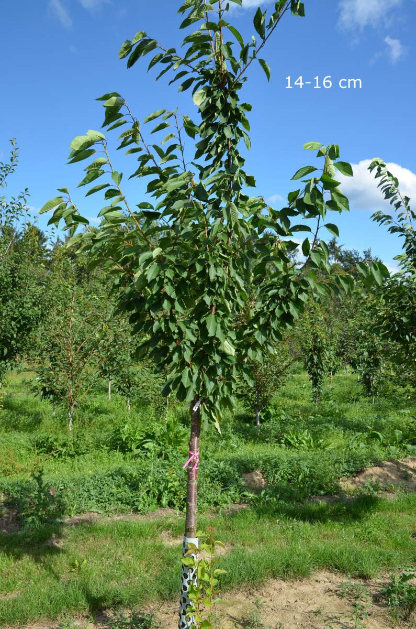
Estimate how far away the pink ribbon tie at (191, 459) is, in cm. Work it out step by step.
Edges: (192, 452), (192, 469)
True span: about 11.8 cm
Apparent span = 469 - 452 = 17 px
Focal length: about 450 px
Distance from the camera = focal length * true span / apparent span = 450 * 11.8 / 17 = 312.4 cm
